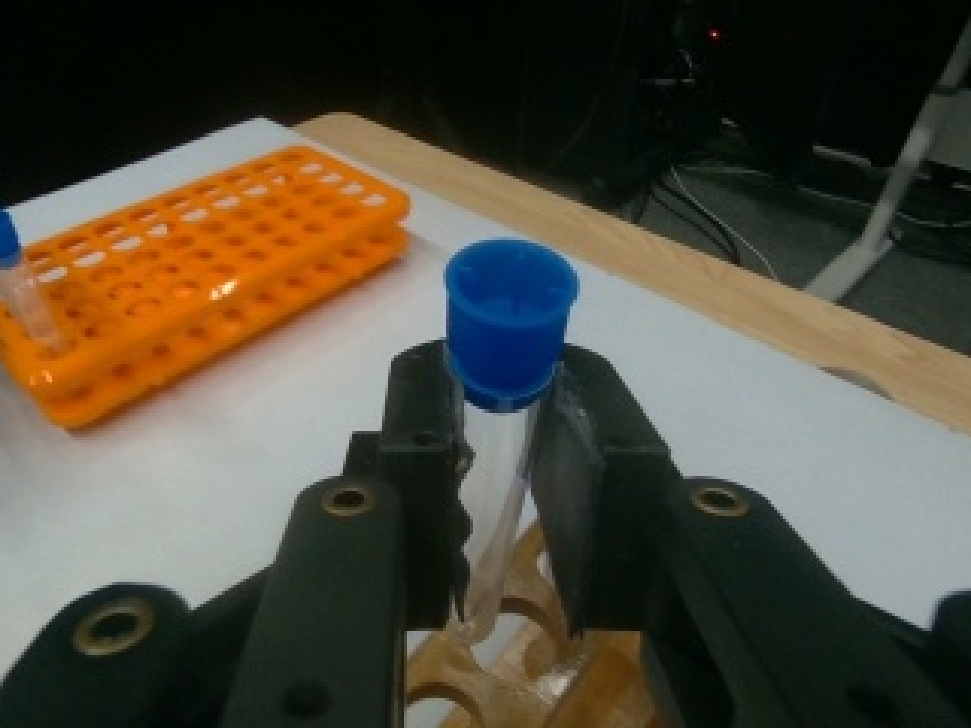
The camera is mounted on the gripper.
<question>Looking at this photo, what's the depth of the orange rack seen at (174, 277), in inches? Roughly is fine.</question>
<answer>14 inches</answer>
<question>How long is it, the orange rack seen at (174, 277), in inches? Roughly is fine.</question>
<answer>9 inches</answer>
